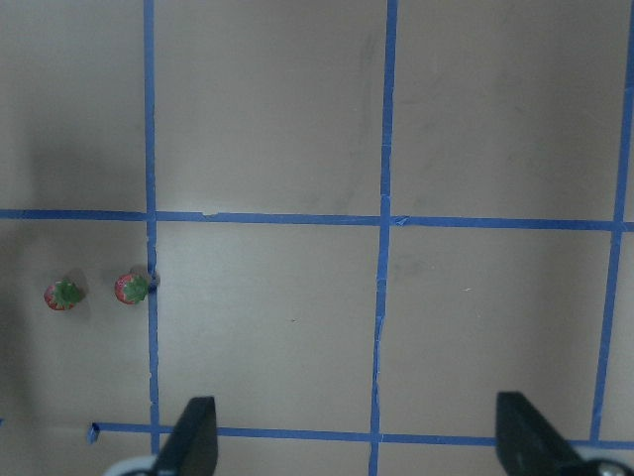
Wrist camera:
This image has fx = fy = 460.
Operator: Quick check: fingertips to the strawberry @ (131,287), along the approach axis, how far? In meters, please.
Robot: 0.297 meters
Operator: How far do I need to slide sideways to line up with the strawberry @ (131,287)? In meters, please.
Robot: Left by 0.202 meters
